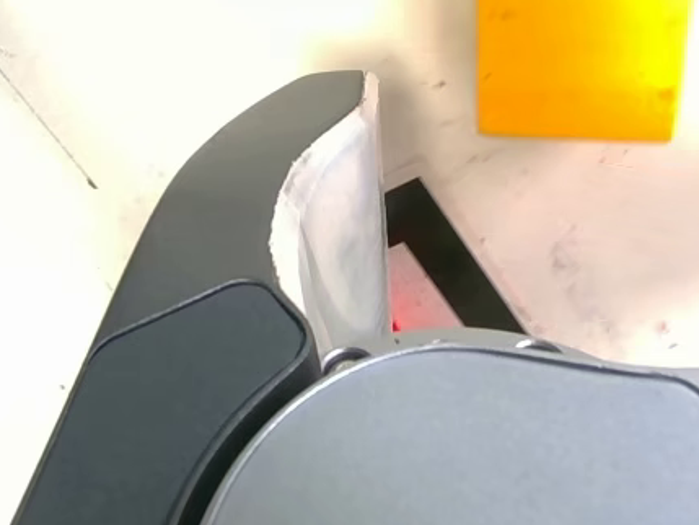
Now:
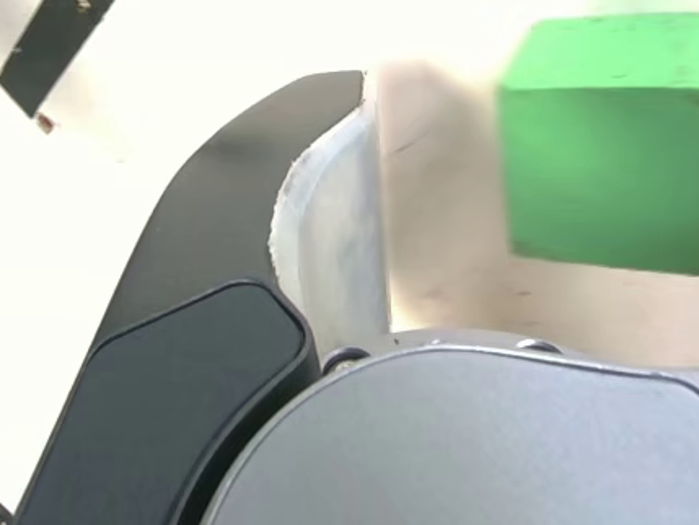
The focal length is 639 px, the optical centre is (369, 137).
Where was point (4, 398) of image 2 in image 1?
out of view
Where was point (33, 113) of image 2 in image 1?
out of view
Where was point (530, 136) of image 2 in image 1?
out of view
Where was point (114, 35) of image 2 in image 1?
out of view
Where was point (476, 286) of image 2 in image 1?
[389, 81]
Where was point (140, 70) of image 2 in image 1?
out of view
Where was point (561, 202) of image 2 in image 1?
out of view
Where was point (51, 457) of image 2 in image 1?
on the gripper
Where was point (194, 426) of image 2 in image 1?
on the gripper
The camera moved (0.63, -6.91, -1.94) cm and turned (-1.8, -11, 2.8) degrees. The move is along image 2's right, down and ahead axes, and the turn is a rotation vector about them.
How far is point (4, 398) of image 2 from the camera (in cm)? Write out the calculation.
Same point in image 1: out of view, so can't triangulate
Depth by eye ≈ 40.0 cm
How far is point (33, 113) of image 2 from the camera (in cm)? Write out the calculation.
Same point in image 1: out of view, so can't triangulate
Depth by eye ≈ 24.7 cm
